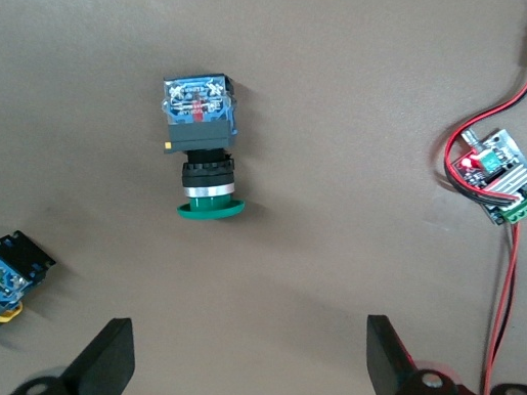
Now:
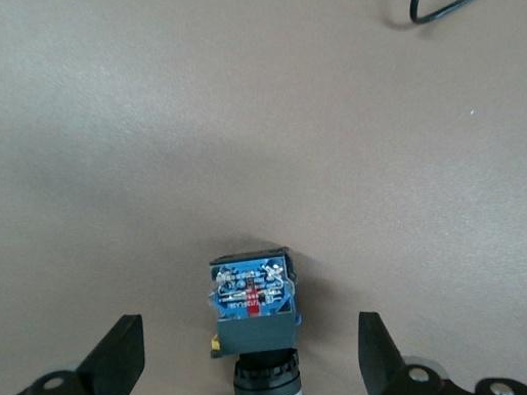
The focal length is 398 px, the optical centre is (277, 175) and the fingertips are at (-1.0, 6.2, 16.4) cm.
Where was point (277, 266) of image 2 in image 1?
[218, 85]
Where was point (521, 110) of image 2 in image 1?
out of view
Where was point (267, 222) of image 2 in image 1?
[215, 56]
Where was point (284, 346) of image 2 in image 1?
[221, 146]
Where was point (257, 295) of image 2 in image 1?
[201, 105]
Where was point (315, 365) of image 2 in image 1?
[248, 174]
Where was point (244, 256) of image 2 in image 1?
[192, 76]
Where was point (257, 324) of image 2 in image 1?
[200, 128]
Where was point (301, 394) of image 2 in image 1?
[233, 186]
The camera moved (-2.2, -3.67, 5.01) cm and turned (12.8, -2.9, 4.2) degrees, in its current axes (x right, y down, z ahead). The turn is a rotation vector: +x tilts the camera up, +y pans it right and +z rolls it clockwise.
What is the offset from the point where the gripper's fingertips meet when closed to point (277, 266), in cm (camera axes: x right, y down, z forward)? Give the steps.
Match in image 1: (218, 85)
Lens distortion: small
Corrected for the turn = (218, 85) rotated by (-12.8, 2.9, -4.2) degrees = (237, 179)
Shift in y = 179 - 266 = -87 px
Pixels from centre = 179 - 175 = 4 px
Depth = (focal length * move down - pixels from centre * move ahead) / shift = (398 * (-3.67) - 4 * 5.01) / (-87) = (-1460.66 - 20.04) / (-87) = -1480.7 / (-87) = 17.0 cm
Right of the camera = (x - centre x) * depth / focal length = (277 - 277) * 17.0 / 398 = 0.0 cm
Down from the camera = (y - centre y) * depth / focal length = (266 - 175) * 17.0 / 398 = 3.9 cm
Offset = (right, down, depth) - fingertips = (0.0, 3.9, 17.0) - (-1.0, 6.2, 16.4) = (1.0, -2.3, 0.6) cm
Is that point where the fingertips would close? no
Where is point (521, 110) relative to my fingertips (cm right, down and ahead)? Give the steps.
Match in image 1: out of view, so can't triangulate
Depth by eye: about 18.5 cm
Right of the camera: about 11.5 cm
Down from the camera: about -3.1 cm
Offset = (right, down, depth) - fingertips = (11.5, -3.1, 18.5) - (-1.0, 6.2, 16.4) = (12.5, -9.3, 2.1) cm
Is that point where the fingertips would close? no
